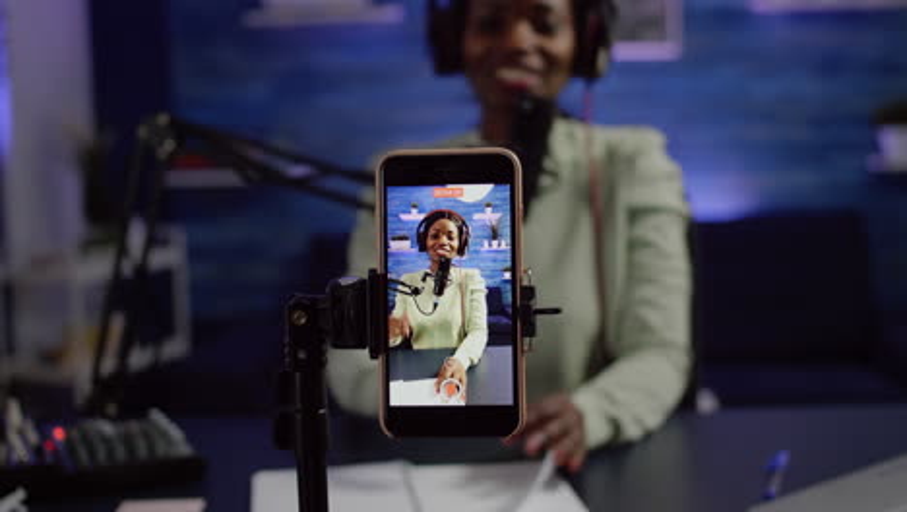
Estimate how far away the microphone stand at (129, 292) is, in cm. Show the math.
Edges: (170, 114), (104, 416)
Actual span across the line of sight ≈ 25.6 cm
Span in pixels = sqrt((170 - 104)^2 + (416 - 114)^2) = 309 px
Focal length ≈ 940 px
Distance = focal length * actual span / span in pixels = 940 * 25.6 / 309 = 77.9 cm
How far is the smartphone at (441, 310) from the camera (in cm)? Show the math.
Edges: (452, 148), (457, 437)
Actual span across the line of sight ≈ 14.3 cm
Span in pixels = sqrt((457 - 452)^2 + (437 - 148)^2) = 289 px
Distance = focal length * actual span / span in pixels = 940 * 14.3 / 289 = 46.5 cm
